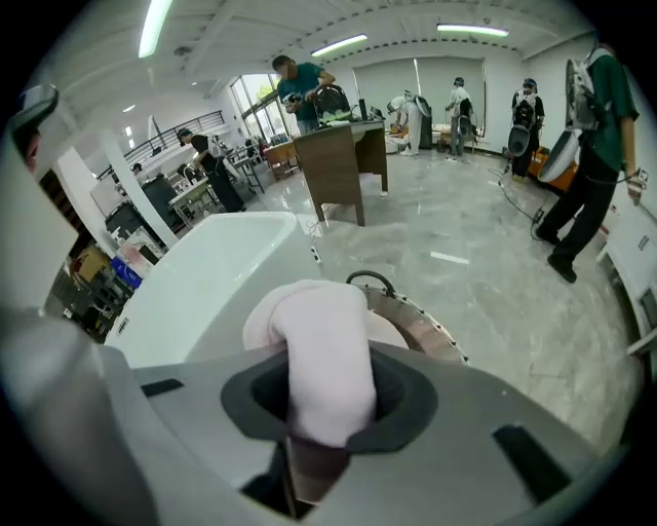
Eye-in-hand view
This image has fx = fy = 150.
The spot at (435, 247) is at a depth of 0.917 m.
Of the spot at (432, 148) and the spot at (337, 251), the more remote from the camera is the spot at (432, 148).
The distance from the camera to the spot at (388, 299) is 0.354 m.
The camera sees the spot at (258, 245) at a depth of 0.521 m.
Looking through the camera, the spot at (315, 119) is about 1.248 m away.
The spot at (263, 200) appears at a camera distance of 2.524 m.
